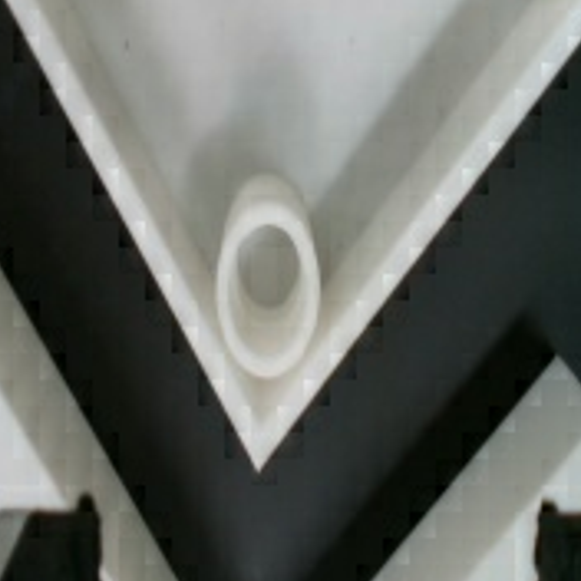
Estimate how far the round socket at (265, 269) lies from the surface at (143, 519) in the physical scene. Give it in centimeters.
7.2 cm
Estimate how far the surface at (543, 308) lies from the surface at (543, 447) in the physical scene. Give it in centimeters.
3.0 cm
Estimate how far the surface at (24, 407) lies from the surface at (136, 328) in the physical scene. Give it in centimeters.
3.9 cm
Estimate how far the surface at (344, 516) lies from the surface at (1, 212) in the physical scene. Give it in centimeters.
14.1 cm
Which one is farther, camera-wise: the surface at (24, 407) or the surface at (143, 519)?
the surface at (143, 519)
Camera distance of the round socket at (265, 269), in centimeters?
18.8 cm
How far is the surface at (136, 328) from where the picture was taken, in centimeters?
19.0 cm
